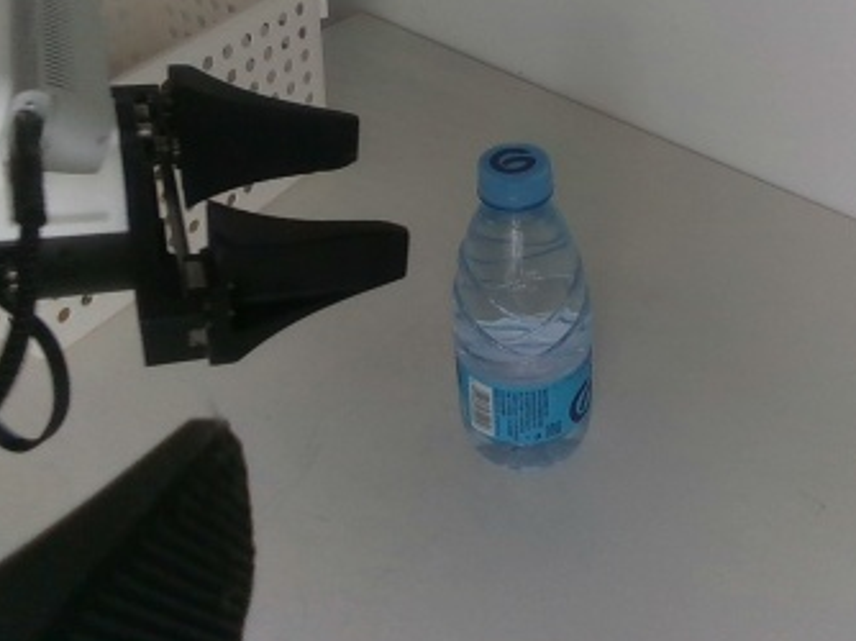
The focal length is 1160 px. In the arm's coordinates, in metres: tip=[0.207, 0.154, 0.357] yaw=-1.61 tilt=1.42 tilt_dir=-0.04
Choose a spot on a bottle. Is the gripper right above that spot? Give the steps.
Bottle: pixel (526, 321)
Spot straight below the gripper: below the picture
Gap right in the picture ≈ -0.013 m
Gap up in the picture ≈ 0.323 m
Picture right, in the arm's axes = (cos(yaw), sin(yaw)) = (cos(-1.61), sin(-1.61)) = (-0.039, -0.999)
Picture up, in the arm's axes = (-sin(yaw), cos(yaw)) = (0.999, -0.039)
Move = gap right × picture right + gap up × picture up = -0.013 × (-0.039, -0.999) + 0.323 × (0.999, -0.039) = (0.323, 0.000) m
Target = tip + move = (0.207, 0.154) + (0.323, 0.000) = (0.530, 0.154) m
Distance to move = √(0.323² + 0.000²) = 0.323 m
Lined up (within 0.02 m)? 0.323 ≥ 0.02, so no
